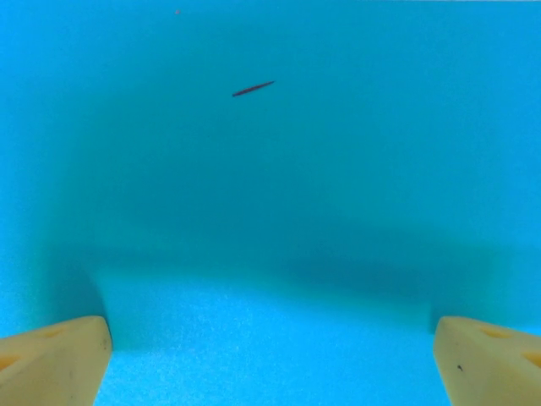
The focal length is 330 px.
### Tell me how far it is between the point at (158, 369) and the point at (486, 128). Use cm. Digits only.
11.5

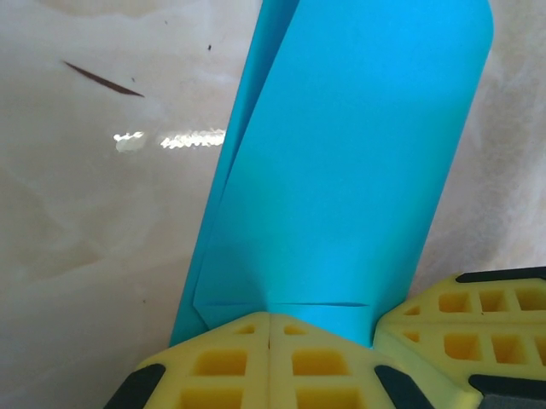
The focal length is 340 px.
### Tell me how far it is between the point at (401, 179) and the point at (162, 122). Use cm. Digits only.
8.2

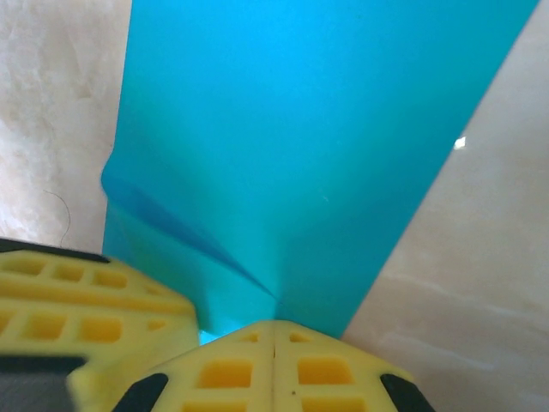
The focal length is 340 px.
### Tell me how far it is between the point at (188, 112) and the point at (388, 70). Use cm. Digits only.
5.6

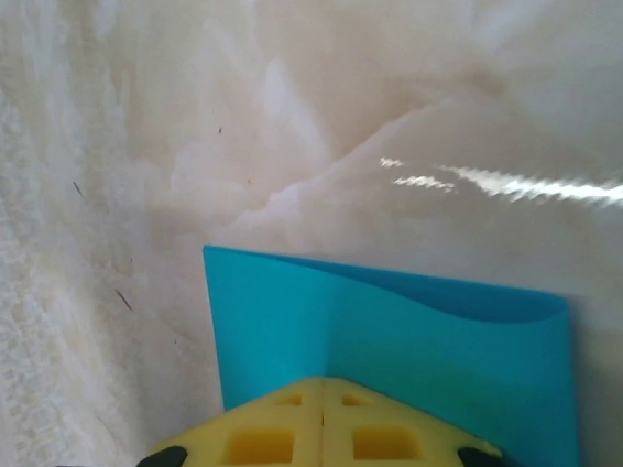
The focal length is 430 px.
### Tell me how far it is between the point at (43, 422) and the point at (197, 174). Use cm. Digits only.
29.8

